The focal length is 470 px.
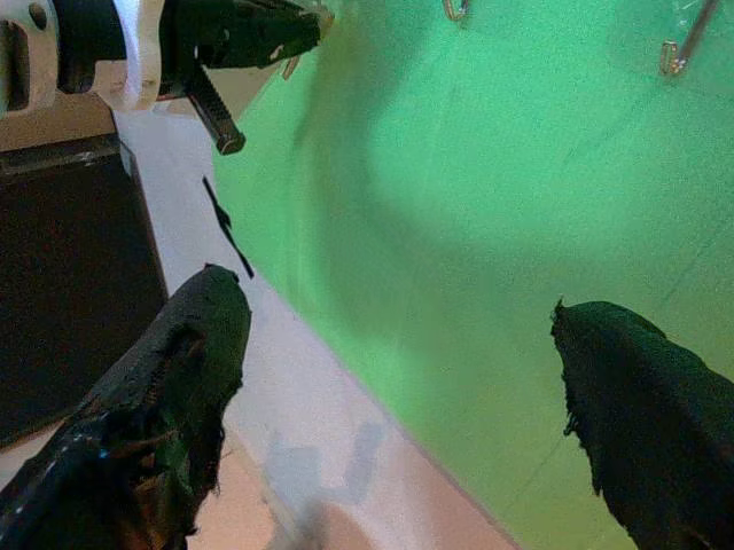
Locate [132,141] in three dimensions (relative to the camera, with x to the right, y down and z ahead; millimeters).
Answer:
(-344, -191, 682)

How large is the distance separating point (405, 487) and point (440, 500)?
2.00 inches

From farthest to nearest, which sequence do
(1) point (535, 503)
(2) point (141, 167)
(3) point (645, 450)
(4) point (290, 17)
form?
(2) point (141, 167) > (1) point (535, 503) > (4) point (290, 17) > (3) point (645, 450)

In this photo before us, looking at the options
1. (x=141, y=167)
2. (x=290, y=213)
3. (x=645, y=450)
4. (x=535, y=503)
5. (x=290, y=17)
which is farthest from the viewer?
(x=141, y=167)

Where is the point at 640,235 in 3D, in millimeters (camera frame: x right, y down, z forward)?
(106, -14, 178)

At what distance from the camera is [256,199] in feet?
1.328

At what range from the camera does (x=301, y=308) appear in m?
0.419

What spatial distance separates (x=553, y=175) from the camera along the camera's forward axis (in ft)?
0.641

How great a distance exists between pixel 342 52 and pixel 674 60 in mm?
166

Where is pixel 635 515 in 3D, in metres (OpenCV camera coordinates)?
(0.042, 0.038, 0.071)

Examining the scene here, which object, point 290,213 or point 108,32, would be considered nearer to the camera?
point 108,32

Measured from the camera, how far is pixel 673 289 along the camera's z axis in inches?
6.95

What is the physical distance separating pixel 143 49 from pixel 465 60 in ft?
0.432

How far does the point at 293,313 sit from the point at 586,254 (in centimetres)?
29.4

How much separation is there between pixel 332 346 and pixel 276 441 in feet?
1.099

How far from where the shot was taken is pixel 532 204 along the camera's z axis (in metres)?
0.207

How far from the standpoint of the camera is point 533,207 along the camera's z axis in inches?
8.16

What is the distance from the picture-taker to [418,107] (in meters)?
0.234

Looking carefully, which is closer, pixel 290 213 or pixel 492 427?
pixel 492 427

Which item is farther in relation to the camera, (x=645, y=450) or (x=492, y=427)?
(x=492, y=427)

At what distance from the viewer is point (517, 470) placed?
0.273m

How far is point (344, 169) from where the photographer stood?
0.296 m

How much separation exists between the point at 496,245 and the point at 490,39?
3.67 inches
